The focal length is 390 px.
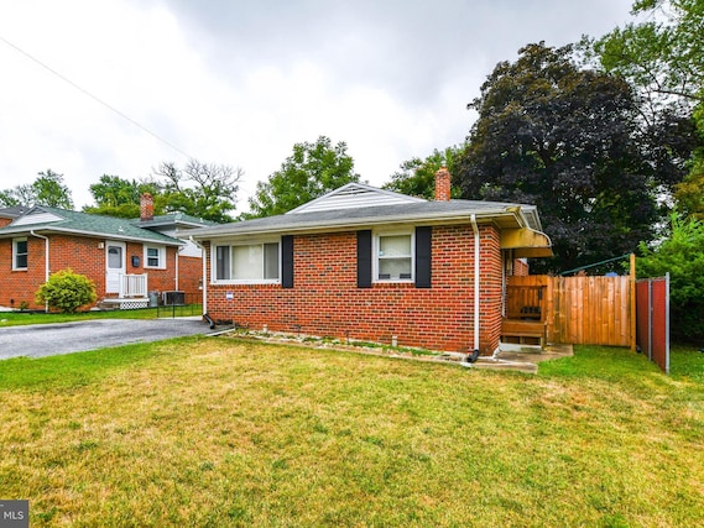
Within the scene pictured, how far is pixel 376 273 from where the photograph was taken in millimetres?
8312

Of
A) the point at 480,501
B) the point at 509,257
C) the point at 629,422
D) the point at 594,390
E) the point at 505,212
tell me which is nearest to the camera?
the point at 480,501

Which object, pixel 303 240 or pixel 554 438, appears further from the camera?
pixel 303 240

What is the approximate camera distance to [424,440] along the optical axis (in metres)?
3.52

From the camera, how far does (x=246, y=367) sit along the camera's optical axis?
19.4 feet

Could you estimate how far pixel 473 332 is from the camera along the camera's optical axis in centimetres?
739

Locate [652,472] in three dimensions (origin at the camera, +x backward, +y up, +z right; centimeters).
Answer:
(-306, -161, 231)

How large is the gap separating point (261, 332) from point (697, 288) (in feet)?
31.9

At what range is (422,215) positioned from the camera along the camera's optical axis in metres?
7.54

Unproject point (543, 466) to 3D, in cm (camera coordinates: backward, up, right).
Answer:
(-310, -159, 150)

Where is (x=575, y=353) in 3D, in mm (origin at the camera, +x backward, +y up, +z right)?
(-8221, -1851, 4642)

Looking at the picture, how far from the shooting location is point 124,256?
16.6 meters

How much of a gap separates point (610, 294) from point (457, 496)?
8.55 meters

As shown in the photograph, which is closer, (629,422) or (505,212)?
(629,422)

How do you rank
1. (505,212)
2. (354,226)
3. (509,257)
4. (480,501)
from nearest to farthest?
(480,501)
(505,212)
(354,226)
(509,257)

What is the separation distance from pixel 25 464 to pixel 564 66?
23861mm

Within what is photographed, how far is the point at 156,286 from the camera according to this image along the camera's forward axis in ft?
59.0

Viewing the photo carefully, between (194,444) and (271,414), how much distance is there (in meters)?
0.90

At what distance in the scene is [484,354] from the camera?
7.45 m

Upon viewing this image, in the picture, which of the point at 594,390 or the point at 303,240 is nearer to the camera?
the point at 594,390

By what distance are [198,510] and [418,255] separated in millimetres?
6196

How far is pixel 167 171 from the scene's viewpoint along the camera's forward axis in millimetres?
38716

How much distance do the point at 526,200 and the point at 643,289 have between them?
10943 mm
